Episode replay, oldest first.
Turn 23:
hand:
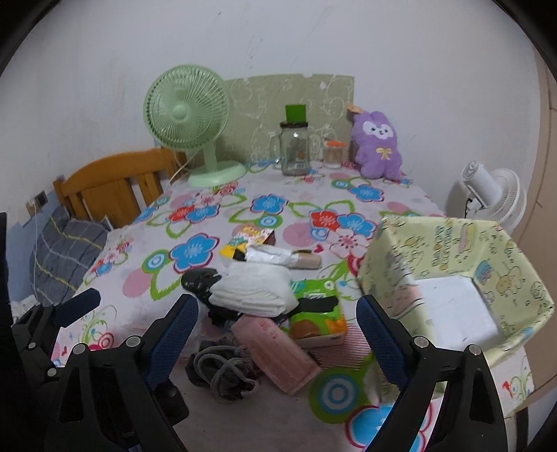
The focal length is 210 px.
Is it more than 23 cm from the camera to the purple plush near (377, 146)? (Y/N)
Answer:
Y
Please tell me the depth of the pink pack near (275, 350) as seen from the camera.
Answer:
17.2 cm
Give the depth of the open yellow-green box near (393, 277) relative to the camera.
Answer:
14.9 cm
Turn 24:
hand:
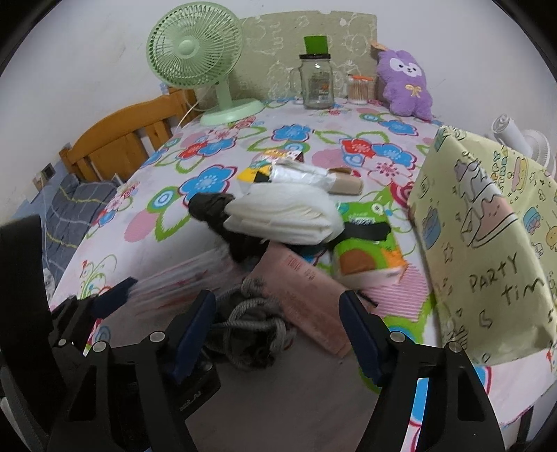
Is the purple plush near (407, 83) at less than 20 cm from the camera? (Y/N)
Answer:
N
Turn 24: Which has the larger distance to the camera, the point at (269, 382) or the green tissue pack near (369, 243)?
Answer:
the green tissue pack near (369, 243)
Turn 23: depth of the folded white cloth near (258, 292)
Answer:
18.3 cm
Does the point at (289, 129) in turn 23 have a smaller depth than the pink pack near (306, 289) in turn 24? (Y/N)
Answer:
N
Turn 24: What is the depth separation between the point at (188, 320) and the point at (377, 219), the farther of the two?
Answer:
7.8 cm
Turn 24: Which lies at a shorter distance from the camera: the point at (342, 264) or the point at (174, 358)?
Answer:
the point at (174, 358)
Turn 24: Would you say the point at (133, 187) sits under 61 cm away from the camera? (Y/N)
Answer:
Y
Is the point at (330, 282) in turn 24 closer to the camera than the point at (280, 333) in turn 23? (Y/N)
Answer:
Y
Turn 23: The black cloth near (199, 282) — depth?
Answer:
20.9 cm
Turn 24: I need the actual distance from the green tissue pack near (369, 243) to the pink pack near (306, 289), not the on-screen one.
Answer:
5.5 cm
